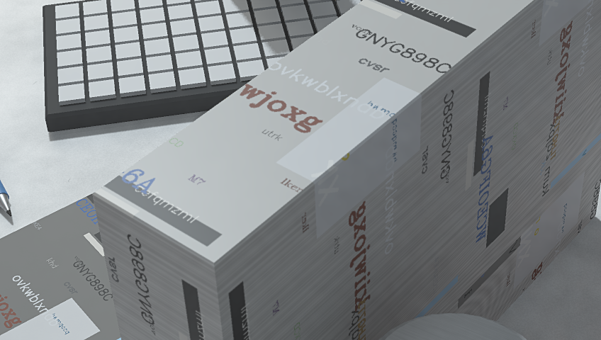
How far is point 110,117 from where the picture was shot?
76.8cm

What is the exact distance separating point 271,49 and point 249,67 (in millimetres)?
24

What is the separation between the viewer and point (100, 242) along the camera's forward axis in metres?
0.667

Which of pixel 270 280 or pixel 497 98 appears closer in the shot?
pixel 270 280

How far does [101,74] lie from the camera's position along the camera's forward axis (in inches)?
30.95

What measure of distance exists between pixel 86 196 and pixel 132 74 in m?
0.118

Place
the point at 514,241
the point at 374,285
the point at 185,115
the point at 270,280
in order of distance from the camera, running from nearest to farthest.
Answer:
the point at 270,280
the point at 374,285
the point at 514,241
the point at 185,115

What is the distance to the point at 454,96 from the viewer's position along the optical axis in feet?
1.615

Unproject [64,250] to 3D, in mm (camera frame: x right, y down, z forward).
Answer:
(-127, 43, 663)

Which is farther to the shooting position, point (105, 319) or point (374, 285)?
point (105, 319)

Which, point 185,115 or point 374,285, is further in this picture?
point 185,115

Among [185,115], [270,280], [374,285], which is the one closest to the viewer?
[270,280]

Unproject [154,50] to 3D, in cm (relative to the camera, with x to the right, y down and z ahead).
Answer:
(-9.5, -7.8, 80.4)

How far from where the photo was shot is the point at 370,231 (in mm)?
482

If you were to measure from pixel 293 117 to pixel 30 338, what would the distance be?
229 millimetres

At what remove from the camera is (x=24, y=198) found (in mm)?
723

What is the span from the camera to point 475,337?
19.02 inches

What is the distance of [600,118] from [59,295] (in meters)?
0.294

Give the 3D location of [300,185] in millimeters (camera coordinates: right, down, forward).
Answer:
(0, 5, 432)

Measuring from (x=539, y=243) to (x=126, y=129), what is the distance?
27.4cm

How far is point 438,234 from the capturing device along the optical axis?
0.534 meters

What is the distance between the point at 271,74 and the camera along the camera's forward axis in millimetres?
483
